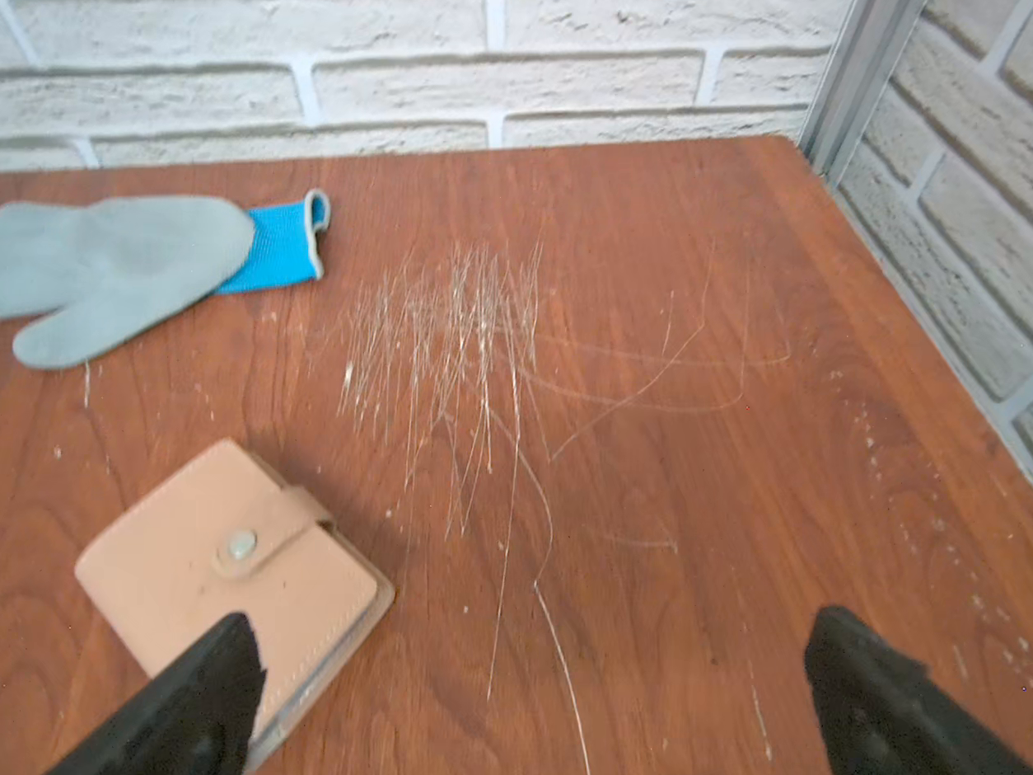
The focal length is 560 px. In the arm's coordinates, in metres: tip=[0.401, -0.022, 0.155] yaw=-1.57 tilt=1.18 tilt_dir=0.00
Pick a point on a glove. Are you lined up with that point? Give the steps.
Glove: at (112, 265)
Spot straight below the gripper: (530, 747)
Error right in the image ~ -0.250 m
Error up in the image ~ 0.223 m
Image right, in the arm's axes = (cos(yaw), sin(yaw)) = (cos(-1.57), sin(-1.57)) = (0.001, -1.000)
Image up, in the arm's axes = (-sin(yaw), cos(yaw)) = (1.000, 0.001)
Move = error right * image right + error up * image up = -0.250 * (0.001, -1.000) + 0.223 * (1.000, 0.001) = (0.223, 0.250) m
New position = tip + move = (0.401, -0.022) + (0.223, 0.250) = (0.624, 0.228) m
Length of the move = sqrt(0.223**2 + 0.250**2) = 0.335 m
Lined up (within 0.02 m)? 0.335 >= 0.02, so no
